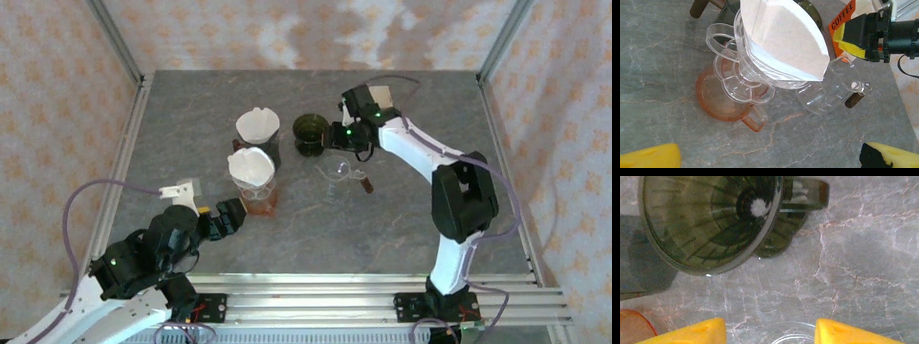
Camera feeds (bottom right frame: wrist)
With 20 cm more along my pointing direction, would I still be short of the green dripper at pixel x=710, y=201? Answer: no
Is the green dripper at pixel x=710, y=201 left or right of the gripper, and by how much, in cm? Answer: 4.8 cm left
